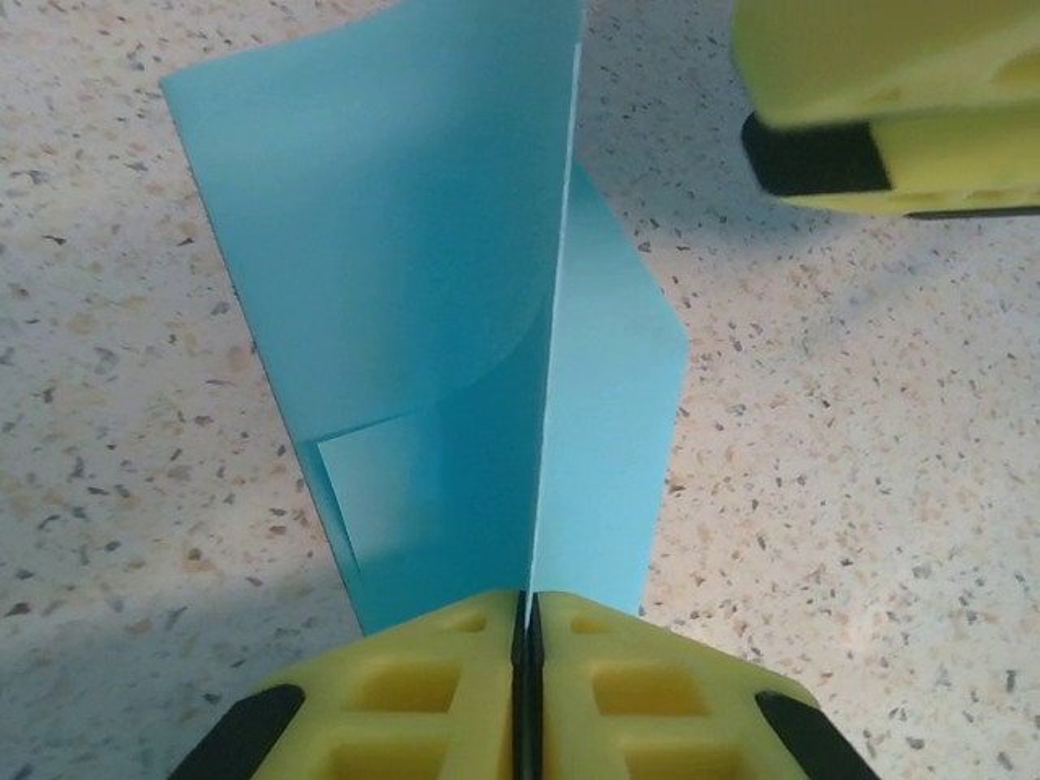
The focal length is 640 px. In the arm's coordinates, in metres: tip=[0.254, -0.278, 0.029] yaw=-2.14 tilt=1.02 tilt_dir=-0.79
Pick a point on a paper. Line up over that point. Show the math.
Paper: pixel (472, 345)
Where the gripper would land: (491, 639)
Gap right in the image ~ -0.007 m
Gap up in the image ~ 0.059 m
Image right, in the arm's axes = (cos(yaw), sin(yaw)) = (cos(-2.14), sin(-2.14)) = (-0.539, -0.842)
Image up, in the arm's axes = (-sin(yaw), cos(yaw)) = (0.842, -0.539)
Move = gap right * image right + gap up * image up = -0.007 * (-0.539, -0.842) + 0.059 * (0.842, -0.539) = (0.053, -0.026) m
Goal = tip + move = (0.254, -0.278) + (0.053, -0.026) = (0.307, -0.304) m
Length of the move = sqrt(0.053**2 + (-0.026)**2) = 0.059 m
Lined up already (within 0.02 m)? 0.059 >= 0.02, so no
